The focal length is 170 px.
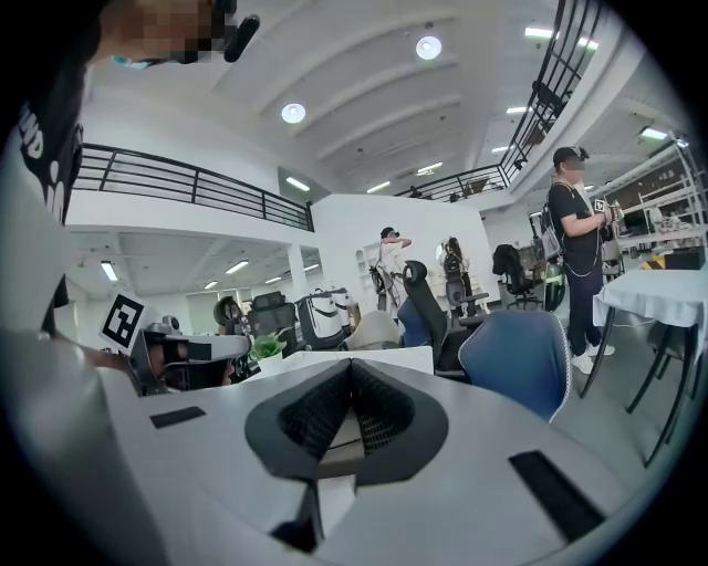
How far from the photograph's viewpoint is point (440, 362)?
40.07 inches

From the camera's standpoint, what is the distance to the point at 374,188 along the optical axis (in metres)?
6.702

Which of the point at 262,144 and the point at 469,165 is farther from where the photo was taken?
the point at 469,165

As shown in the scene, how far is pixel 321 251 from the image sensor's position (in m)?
4.322

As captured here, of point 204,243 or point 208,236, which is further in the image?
point 204,243

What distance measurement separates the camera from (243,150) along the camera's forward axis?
9.356 ft

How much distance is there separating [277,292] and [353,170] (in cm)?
605.4

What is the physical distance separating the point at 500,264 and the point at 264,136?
234.65 inches

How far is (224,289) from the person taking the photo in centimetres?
560.8

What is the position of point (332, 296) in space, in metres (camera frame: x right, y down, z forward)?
(-0.443, 0.342, 3.327)

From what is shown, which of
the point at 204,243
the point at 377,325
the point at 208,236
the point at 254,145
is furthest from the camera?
the point at 254,145

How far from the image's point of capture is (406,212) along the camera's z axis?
3312mm

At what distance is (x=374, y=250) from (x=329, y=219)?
1.568 meters

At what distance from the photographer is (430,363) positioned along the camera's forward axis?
478 millimetres

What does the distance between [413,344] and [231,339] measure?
1.495 metres

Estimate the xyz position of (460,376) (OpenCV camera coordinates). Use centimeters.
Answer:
(84.4, 76.8, 108.5)

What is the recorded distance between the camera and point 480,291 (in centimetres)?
251.7
